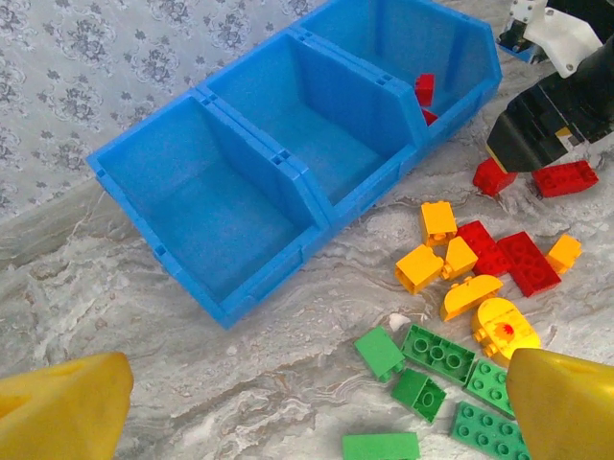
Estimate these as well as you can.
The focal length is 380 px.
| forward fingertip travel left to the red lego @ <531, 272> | 26.2 cm |
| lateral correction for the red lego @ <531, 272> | right |
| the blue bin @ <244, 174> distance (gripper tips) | 43.3 cm |
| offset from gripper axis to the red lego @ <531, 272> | right by 22.2 cm, then down by 13.3 cm |
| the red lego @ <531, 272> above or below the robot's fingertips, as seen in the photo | above |
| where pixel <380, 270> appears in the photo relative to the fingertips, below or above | above |
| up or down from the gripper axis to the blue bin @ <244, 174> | down |
